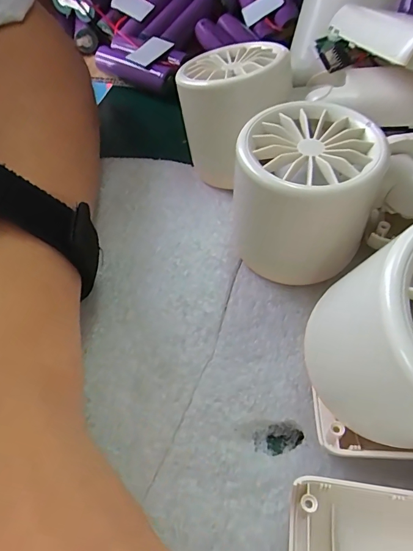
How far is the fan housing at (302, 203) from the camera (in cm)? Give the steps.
Edges: (305, 100), (305, 285)
Physical span ≈ 7.6 cm
Span in the image = 285 − 100 = 185 px
Focal length ≈ 400 px
Depth = focal length × physical span ÷ span in the image = 400 × 7.6 ÷ 185 = 16.4 cm
